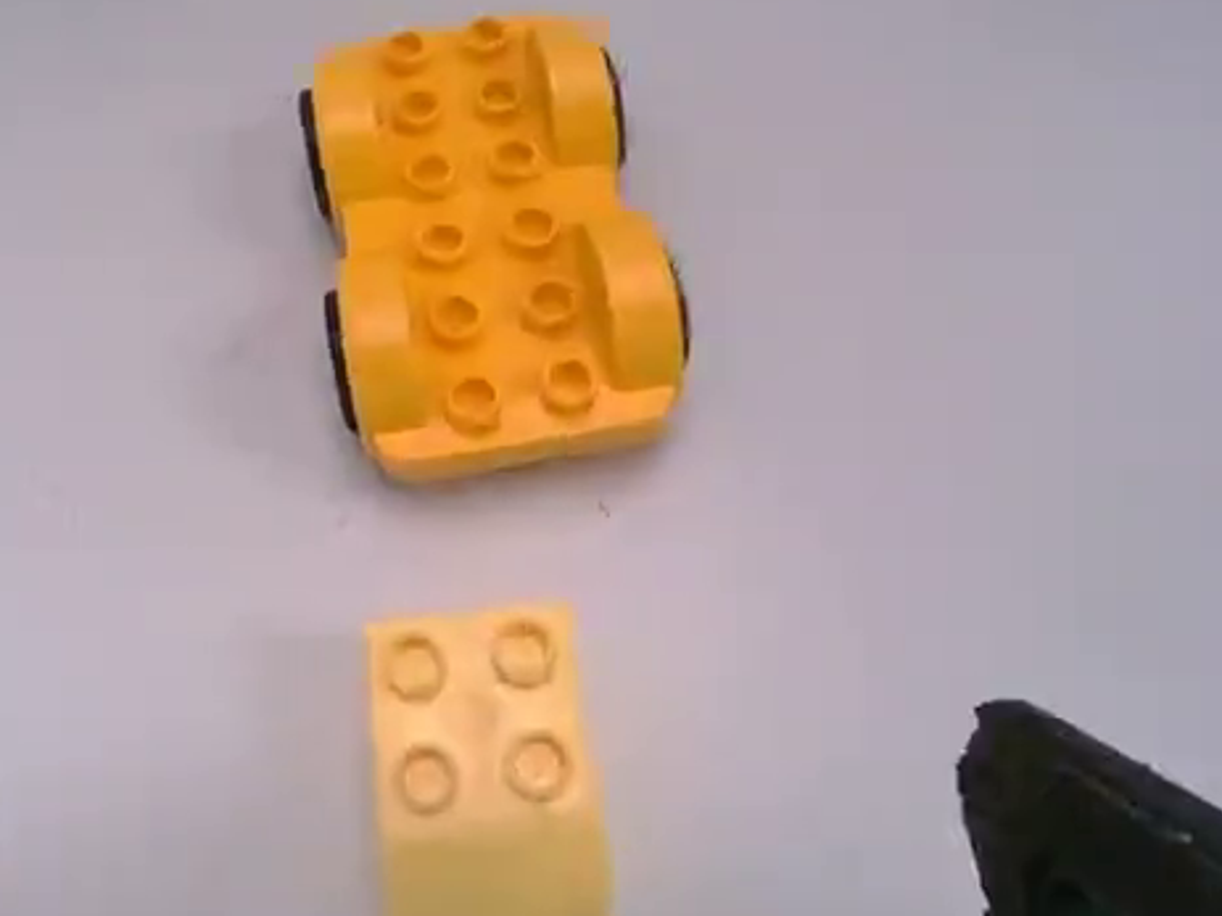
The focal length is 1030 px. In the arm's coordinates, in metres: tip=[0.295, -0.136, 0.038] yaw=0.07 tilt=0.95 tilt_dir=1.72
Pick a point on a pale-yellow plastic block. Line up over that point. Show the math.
Pale-yellow plastic block: at (492, 806)
Going straight down, the gripper lands at: (515, 823)
Gap right in the picture ≈ -0.003 m
Gap up in the picture ≈ 0.002 m
Picture right, in the arm's axes = (cos(yaw), sin(yaw)) = (cos(0.07), sin(0.07)) = (0.998, 0.070)
Picture up, in the arm's axes = (-sin(yaw), cos(yaw)) = (-0.070, 0.998)
Move = gap right × picture right + gap up × picture up = -0.003 × (0.998, 0.070) + 0.002 × (-0.070, 0.998) = (-0.003, 0.002) m
Target = tip + move = (0.295, -0.136) + (-0.003, 0.002) = (0.292, -0.134) m
Distance to move = √((-0.003)² + 0.002²) = 0.004 m
Lined up to begin with (within 0.02 m)? 0.004 < 0.02, so yes
